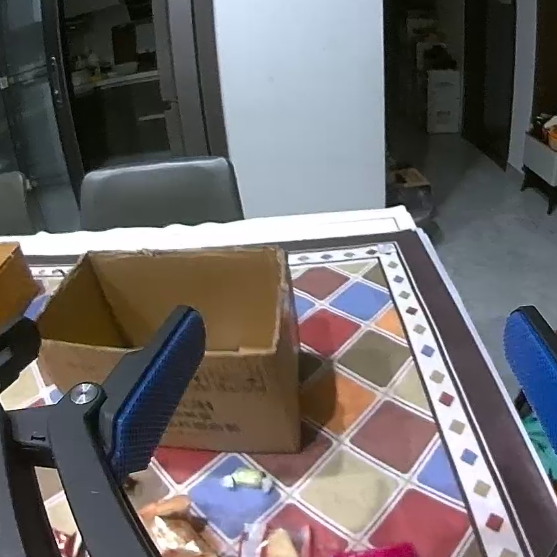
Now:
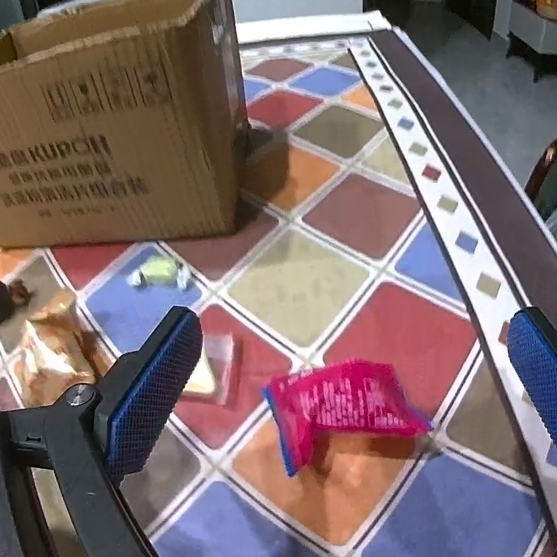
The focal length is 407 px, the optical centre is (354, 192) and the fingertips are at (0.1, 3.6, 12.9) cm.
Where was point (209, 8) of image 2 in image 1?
[283, 313]
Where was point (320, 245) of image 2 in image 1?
[364, 462]
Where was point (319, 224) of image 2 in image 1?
[362, 445]
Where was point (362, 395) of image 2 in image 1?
out of view
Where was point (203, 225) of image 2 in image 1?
[278, 448]
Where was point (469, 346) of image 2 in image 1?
[464, 531]
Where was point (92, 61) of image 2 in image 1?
[204, 366]
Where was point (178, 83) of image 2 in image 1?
[270, 382]
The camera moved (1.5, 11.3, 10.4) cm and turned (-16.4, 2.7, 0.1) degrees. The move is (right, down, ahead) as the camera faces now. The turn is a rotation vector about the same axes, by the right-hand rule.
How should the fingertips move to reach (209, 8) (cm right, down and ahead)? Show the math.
Same point in image 1: (283, 313)
Lens distortion: too large to triangulate
Estimated depth ≈ 20.8 cm
Right of the camera ≈ -8.5 cm
Down from the camera ≈ -10.7 cm
From the fingertips = (right, down, depth) - fingertips = (-8.5, -10.7, 20.8) - (0.1, 3.6, 12.9) = (-8.6, -14.3, 7.9) cm
Between the fingers? no
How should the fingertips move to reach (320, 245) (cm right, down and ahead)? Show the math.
Same point in image 1: (364, 462)
Lens distortion: too large to triangulate
Estimated depth ≈ 26.1 cm
Right of the camera = (x - centre x) * depth / focal length = (320 - 354) * 26.1 / 407 = -2.2 cm
Down from the camera = (y - centre y) * depth / focal length = (245 - 192) * 26.1 / 407 = 3.4 cm
From the fingertips = (right, down, depth) - fingertips = (-2.2, 3.4, 26.1) - (0.1, 3.6, 12.9) = (-2.3, -0.2, 13.2) cm
Between the fingers? no
